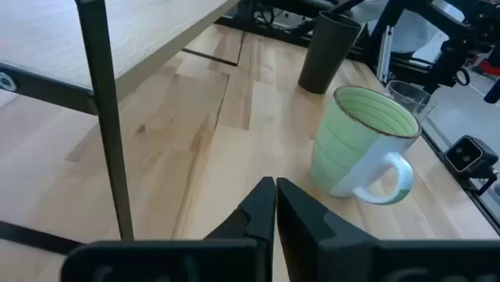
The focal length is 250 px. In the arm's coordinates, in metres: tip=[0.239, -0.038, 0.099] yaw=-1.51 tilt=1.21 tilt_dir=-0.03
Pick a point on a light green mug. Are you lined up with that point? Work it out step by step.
Light green mug: at (367, 144)
Going straight down, the gripper lands: below the image
Error right in the image ≈ 0.104 m
Error up in the image ≈ 0.100 m
Image right, in the arm's axes = (cos(yaw), sin(yaw)) = (cos(-1.51), sin(-1.51)) = (0.061, -0.998)
Image up, in the arm's axes = (-sin(yaw), cos(yaw)) = (0.998, 0.061)
Move = error right × image right + error up × image up = 0.104 × (0.061, -0.998) + 0.100 × (0.998, 0.061) = (0.106, -0.098) m
New position = tip + move = (0.239, -0.038) + (0.106, -0.098) = (0.345, -0.136) m
Length of the move = √(0.106² + (-0.098)²) = 0.144 m
Lined up (within 0.02 m)? 0.144 ≥ 0.02, so no
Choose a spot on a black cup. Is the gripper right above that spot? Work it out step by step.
Black cup: at (337, 30)
Going straight down, the gripper lands: below the image
Error right in the image ≈ 0.138 m
Error up in the image ≈ 0.369 m
Image right, in the arm's axes = (cos(yaw), sin(yaw)) = (cos(-1.51), sin(-1.51)) = (0.061, -0.998)
Image up, in the arm's axes = (-sin(yaw), cos(yaw)) = (0.998, 0.061)
Move = error right × image right + error up × image up = 0.138 × (0.061, -0.998) + 0.369 × (0.998, 0.061) = (0.377, -0.115) m
New position = tip + move = (0.239, -0.038) + (0.377, -0.115) = (0.616, -0.153) m
Length of the move = √(0.377² + (-0.115)²) = 0.394 m
Lined up (within 0.02 m)? 0.394 ≥ 0.02, so no
